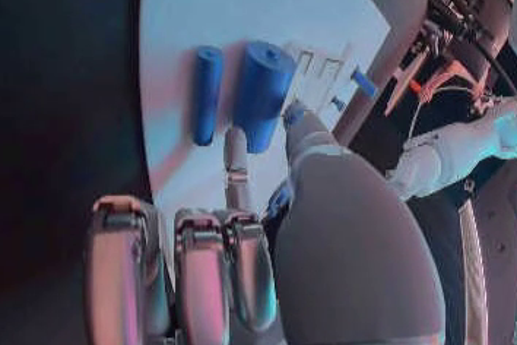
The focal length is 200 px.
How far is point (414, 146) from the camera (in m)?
0.396
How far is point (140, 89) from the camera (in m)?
0.082
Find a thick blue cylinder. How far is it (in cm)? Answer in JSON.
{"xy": [262, 94], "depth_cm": 11.6}
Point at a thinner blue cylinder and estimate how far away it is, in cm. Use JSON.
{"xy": [206, 94], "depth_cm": 9.8}
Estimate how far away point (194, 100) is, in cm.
11.3
